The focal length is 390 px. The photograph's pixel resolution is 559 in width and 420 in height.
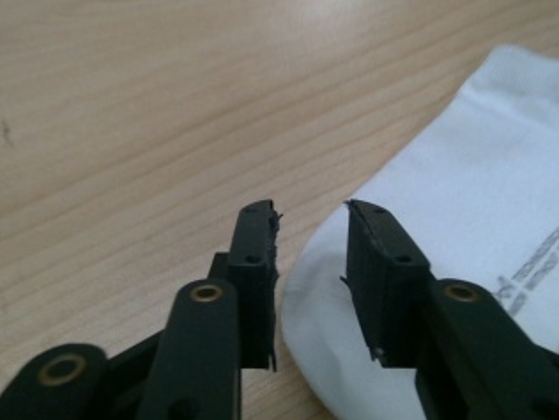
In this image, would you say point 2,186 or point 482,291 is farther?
point 2,186

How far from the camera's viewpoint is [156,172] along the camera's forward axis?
156 mm

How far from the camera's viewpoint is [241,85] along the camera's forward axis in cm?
17.4

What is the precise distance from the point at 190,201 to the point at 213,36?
0.294 feet

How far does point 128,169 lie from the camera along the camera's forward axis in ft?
0.515

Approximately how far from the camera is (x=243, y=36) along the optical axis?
187 mm

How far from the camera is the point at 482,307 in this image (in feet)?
0.214

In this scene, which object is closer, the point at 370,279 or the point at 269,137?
the point at 370,279

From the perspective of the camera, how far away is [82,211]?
0.149 metres

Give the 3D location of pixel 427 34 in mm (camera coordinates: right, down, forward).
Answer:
(70, -84, 184)

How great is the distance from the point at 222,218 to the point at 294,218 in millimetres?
28

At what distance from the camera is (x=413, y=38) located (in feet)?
0.602

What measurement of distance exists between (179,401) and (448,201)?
5.00 inches

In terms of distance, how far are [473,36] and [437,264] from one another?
117 mm

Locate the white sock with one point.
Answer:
(499, 220)

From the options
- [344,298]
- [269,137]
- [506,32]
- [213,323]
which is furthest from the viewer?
[506,32]

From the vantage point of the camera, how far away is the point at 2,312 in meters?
0.134

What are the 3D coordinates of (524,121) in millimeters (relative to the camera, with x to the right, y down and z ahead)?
(101, -36, 159)
